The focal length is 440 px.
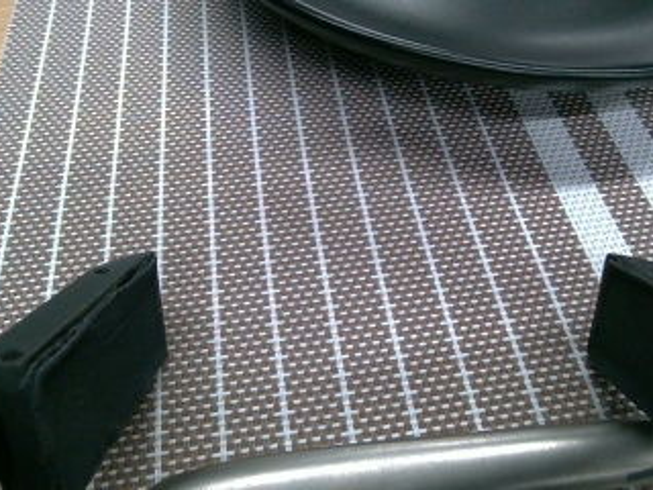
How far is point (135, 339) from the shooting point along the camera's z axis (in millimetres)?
75

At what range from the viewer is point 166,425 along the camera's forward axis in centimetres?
8.9

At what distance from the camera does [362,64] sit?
136 millimetres

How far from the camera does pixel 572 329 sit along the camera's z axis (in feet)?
0.32

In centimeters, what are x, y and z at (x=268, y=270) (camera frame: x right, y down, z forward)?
(-1.4, 0.6, 10.5)

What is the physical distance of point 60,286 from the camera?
0.10 meters

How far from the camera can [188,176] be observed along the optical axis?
11.8 cm

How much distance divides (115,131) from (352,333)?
0.09 metres

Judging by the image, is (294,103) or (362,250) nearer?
(362,250)

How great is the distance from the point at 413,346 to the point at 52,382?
67 mm

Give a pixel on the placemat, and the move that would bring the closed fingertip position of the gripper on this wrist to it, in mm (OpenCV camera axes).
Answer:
(331, 256), offset (-11, -4, -6)

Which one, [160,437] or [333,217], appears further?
[333,217]

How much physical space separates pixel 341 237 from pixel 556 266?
51mm

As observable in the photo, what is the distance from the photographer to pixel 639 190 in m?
0.11

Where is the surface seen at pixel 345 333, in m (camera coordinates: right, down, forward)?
(0.004, 0.020, 0.097)

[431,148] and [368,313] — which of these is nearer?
[368,313]

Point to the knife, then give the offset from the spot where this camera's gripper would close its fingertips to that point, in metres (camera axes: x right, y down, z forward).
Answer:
(435, 462), offset (0.007, 0.034, -0.031)

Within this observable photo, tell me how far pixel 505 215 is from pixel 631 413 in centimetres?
5.0

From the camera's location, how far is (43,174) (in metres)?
0.12
